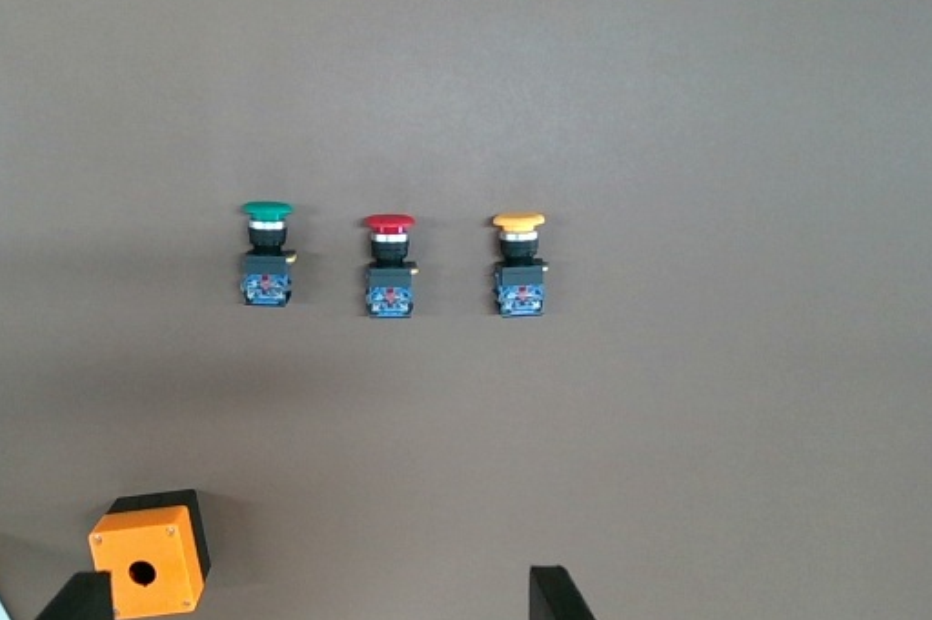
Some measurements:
Given the gripper's current pointing direction, how far ahead of the fingertips is the red-capped button at <386, 222> in mm?
Roughly 379 mm.
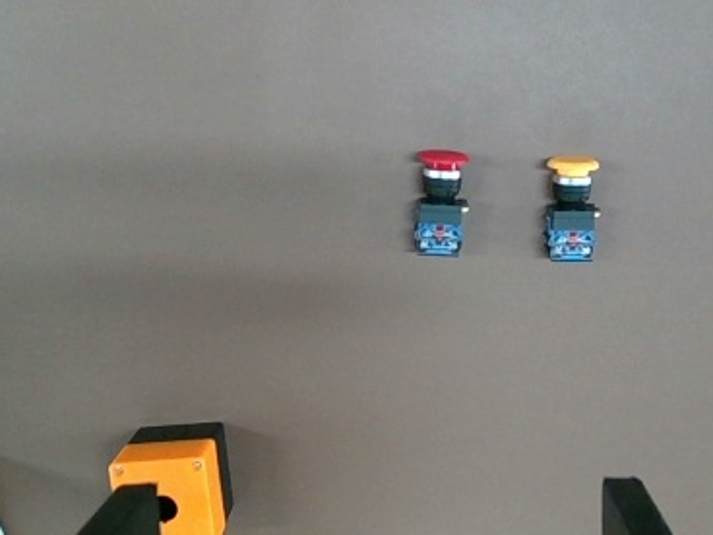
Given the gripper's current pointing direction, how far ahead of the fingertips is the red-capped button at <446, 159> in mm?
Roughly 400 mm.
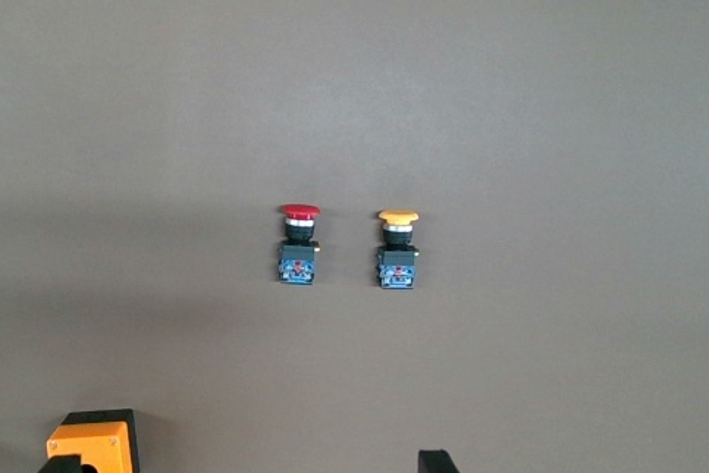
Given the gripper's current pointing direction, how far ahead of the fingertips is the red-capped button at <303, 212> in mm?
Roughly 401 mm.
